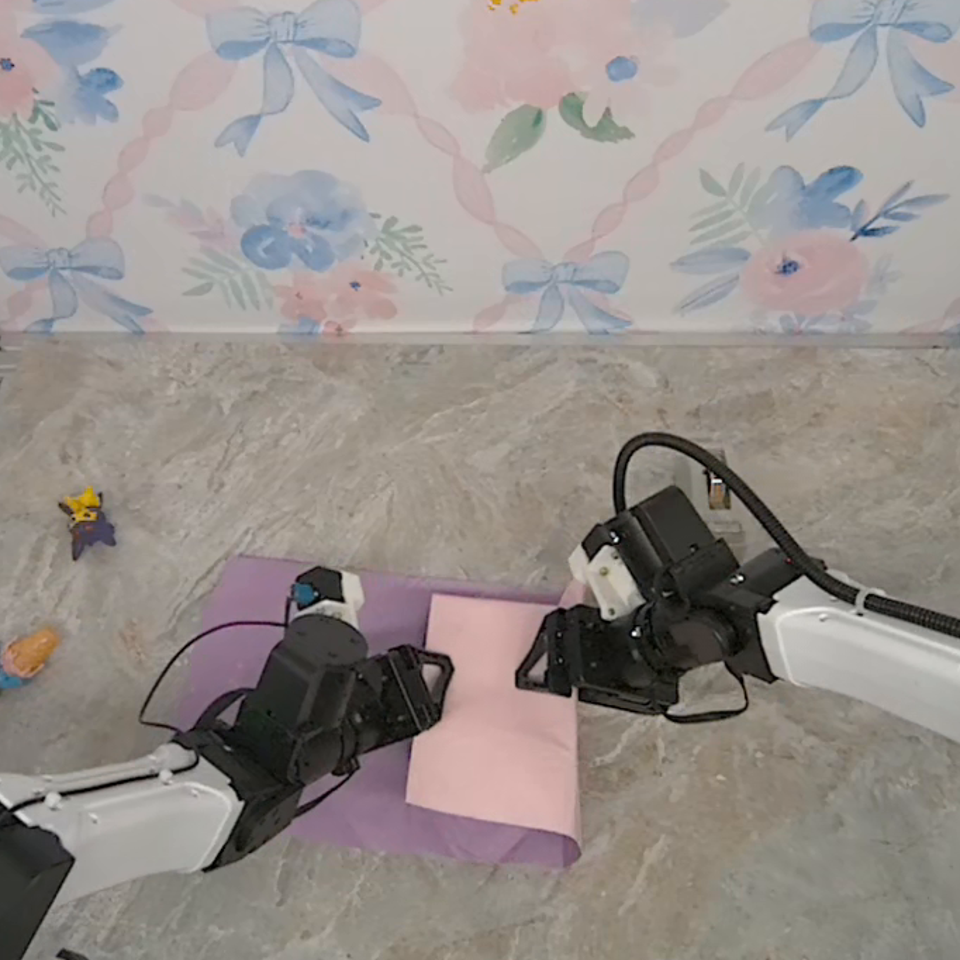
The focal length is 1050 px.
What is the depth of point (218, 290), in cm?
123.7
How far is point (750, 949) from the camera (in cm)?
82.3
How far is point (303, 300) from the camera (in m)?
1.245
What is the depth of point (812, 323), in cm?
128.7
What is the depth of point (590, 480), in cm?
112.5
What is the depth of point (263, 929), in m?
0.828
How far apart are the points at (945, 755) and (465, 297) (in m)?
0.686
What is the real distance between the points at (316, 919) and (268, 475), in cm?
46.1
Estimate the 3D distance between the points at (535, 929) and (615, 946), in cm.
6.3
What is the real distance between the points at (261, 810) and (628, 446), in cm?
37.4
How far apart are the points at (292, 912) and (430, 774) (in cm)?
16.0
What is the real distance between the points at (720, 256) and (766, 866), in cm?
66.1
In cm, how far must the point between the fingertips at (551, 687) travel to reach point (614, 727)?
8.4
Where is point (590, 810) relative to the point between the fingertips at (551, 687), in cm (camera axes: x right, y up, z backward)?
3.2, -10.1, 1.4
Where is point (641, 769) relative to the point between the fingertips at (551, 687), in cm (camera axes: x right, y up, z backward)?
8.0, -7.3, -1.0
